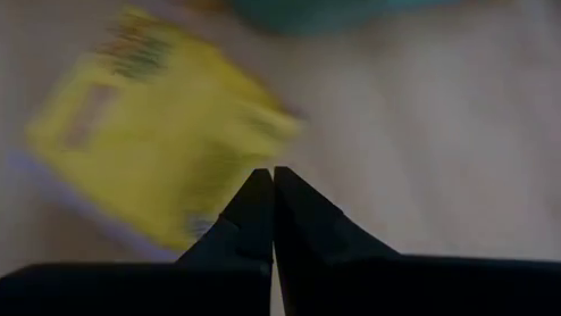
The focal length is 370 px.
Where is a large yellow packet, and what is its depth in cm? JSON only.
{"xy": [157, 127], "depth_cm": 13.0}
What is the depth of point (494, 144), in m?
0.169
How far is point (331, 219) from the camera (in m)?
0.072
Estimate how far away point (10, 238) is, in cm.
12.5
